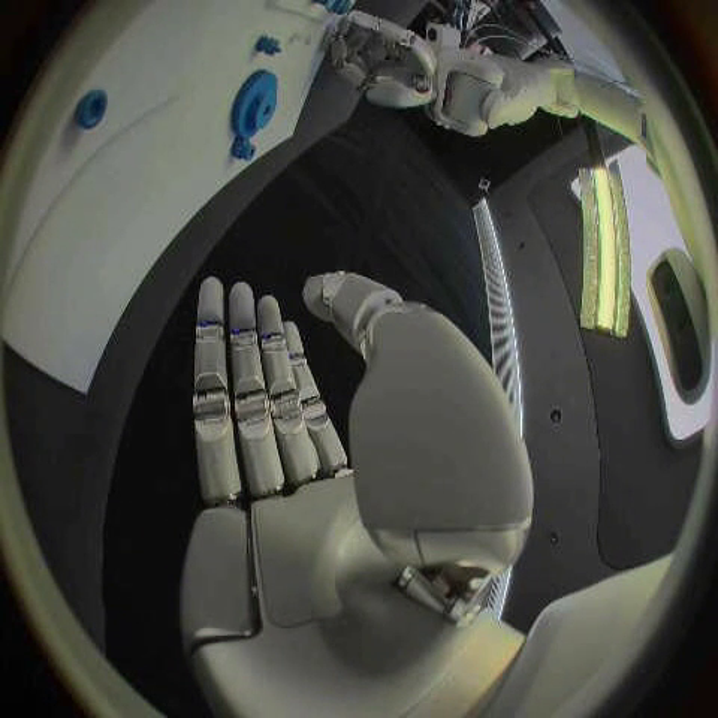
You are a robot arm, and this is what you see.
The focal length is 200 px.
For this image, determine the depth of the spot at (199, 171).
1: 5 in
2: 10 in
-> 1
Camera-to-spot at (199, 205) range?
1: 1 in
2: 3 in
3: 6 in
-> 3
